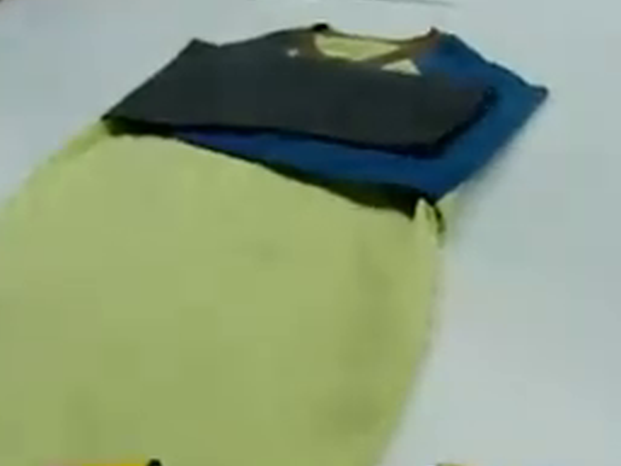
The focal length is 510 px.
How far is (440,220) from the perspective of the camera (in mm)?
249

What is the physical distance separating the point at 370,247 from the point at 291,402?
0.285 ft

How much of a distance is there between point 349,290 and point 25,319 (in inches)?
7.69

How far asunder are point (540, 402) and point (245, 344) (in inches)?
5.08

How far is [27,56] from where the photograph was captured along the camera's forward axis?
2.253 feet

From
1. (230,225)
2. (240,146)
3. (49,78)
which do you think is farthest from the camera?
(49,78)

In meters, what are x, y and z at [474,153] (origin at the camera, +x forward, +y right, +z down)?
(0.277, 0.093, -0.045)

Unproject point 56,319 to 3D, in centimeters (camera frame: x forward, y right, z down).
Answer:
(26.6, -14.5, 5.1)

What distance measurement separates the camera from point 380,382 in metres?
0.197

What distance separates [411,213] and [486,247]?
0.146ft

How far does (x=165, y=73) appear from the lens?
1.463 feet

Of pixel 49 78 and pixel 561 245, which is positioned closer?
pixel 561 245

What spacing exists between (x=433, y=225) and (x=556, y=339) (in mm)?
84

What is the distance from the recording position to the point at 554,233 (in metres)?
0.224

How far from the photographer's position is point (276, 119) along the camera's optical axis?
34.2 centimetres

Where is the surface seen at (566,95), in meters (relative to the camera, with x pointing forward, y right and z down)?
(0.306, 0.174, -0.091)

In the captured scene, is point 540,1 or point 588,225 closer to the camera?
point 588,225

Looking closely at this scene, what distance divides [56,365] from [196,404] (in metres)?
0.092

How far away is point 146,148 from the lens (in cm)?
36.2

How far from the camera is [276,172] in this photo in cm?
31.1

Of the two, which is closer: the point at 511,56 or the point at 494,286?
the point at 494,286

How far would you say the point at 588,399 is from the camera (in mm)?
168

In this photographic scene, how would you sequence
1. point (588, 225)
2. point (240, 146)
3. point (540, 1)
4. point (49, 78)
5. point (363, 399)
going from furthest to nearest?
point (49, 78)
point (540, 1)
point (240, 146)
point (588, 225)
point (363, 399)
